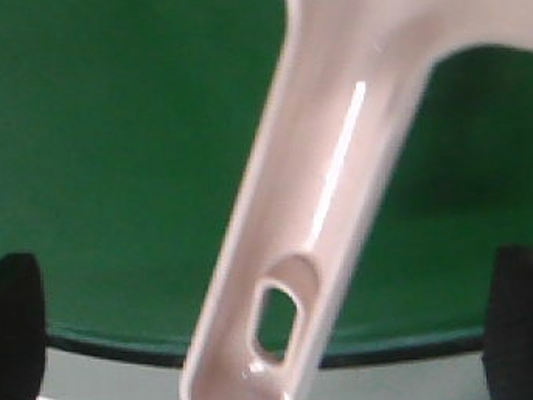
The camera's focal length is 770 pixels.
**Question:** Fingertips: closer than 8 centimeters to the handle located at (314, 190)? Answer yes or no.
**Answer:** Yes.

